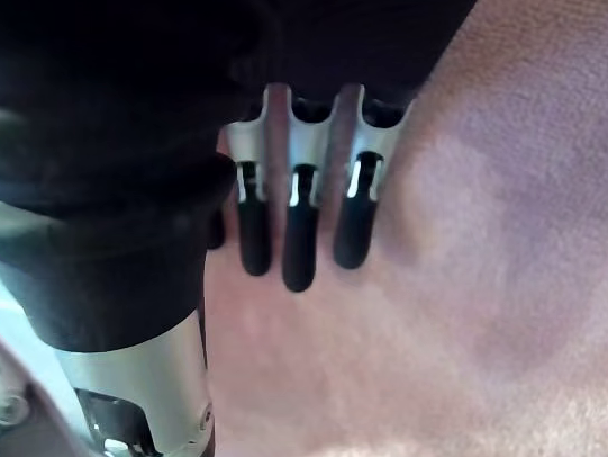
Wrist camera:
The spot at pixel x=72, y=364 appears at a camera distance of 0.072 meters.
The picture puts the spot at pixel x=560, y=43 at a depth of 0.086 meters.
The distance from the camera to the spot at pixel x=390, y=102 comes out to 0.097 meters.
The real-world distance between the spot at pixel x=150, y=399 and the spot at pixel x=560, y=43 is approximately 0.131 meters.
Ranking the spot at pixel x=156, y=206 and the spot at pixel x=602, y=68 by depth, the farther comes out as the spot at pixel x=602, y=68.
In camera coordinates, the spot at pixel x=150, y=399 has a depth of 0.075 meters.
Looking through the camera, the spot at pixel x=164, y=257 is about 0.063 meters away.
